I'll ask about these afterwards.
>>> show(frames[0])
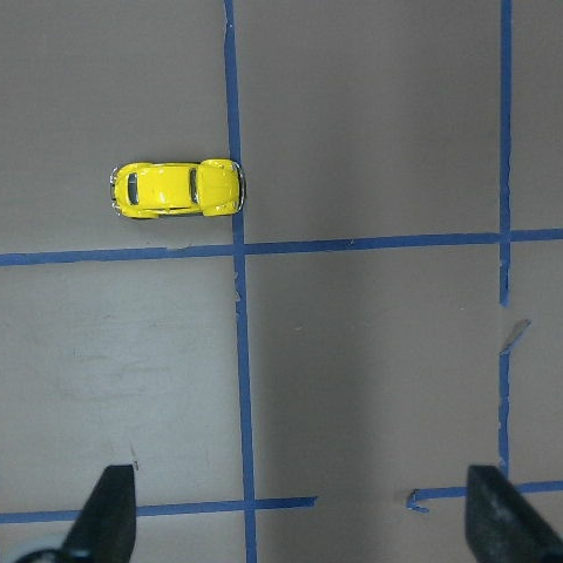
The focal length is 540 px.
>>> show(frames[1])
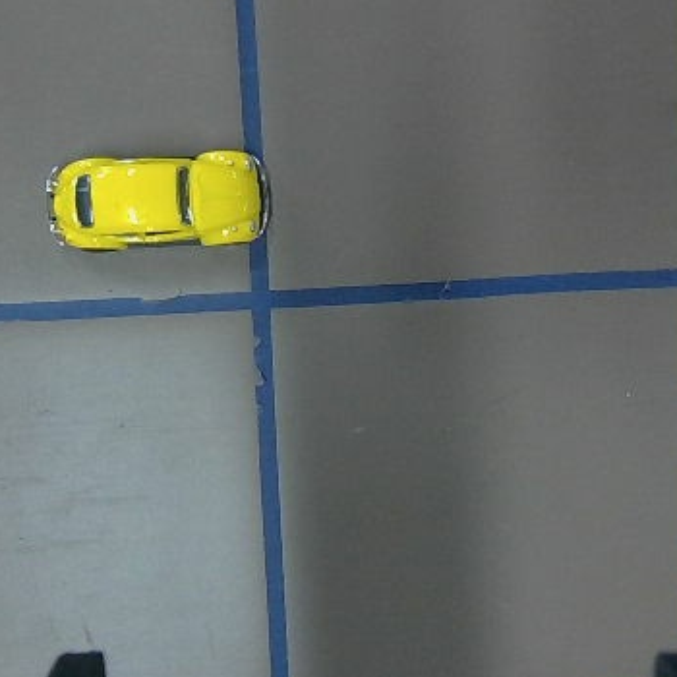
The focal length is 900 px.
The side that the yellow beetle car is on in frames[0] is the left.
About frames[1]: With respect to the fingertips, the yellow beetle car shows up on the left side of the frame.
